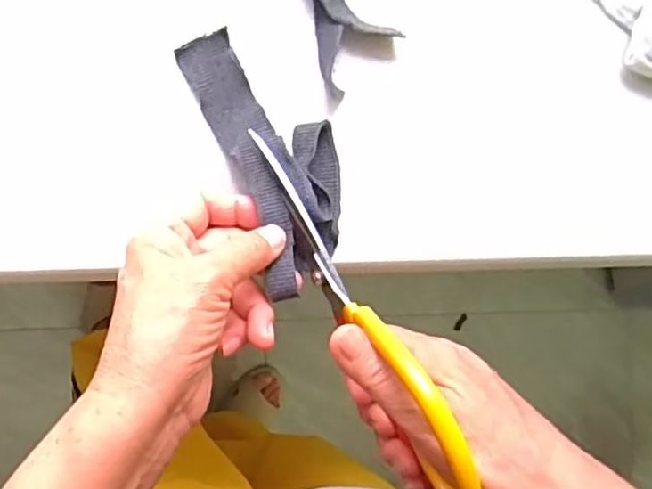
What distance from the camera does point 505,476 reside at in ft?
0.924

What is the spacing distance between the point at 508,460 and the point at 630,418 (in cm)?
142.9

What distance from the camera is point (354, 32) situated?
1.215 feet

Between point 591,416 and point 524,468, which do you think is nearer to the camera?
point 524,468

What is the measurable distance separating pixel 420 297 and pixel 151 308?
118.0 cm

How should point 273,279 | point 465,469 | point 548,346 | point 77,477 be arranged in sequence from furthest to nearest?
1. point 548,346
2. point 273,279
3. point 465,469
4. point 77,477

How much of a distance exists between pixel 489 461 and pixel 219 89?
22.6 centimetres

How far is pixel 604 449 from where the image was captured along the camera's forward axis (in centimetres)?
155.4

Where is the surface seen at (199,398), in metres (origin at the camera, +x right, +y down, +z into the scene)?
(-0.059, 0.070, 0.291)

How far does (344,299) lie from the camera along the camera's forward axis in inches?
12.60

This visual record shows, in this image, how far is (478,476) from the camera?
0.913 feet

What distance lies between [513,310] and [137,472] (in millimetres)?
1271

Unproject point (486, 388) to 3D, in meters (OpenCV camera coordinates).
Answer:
(0.069, 0.065, 0.306)

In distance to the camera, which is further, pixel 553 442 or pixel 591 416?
pixel 591 416

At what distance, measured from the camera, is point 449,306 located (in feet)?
4.687

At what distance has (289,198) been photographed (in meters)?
0.331

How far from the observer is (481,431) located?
0.947ft

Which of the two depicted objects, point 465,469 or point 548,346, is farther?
point 548,346

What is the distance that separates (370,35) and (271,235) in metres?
0.133

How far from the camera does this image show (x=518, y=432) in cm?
29.3

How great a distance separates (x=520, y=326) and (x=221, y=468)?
37.14 inches

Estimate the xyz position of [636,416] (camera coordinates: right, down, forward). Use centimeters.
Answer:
(66.8, 38.2, 156.2)

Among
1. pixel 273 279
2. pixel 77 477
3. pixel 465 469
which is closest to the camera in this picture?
pixel 77 477
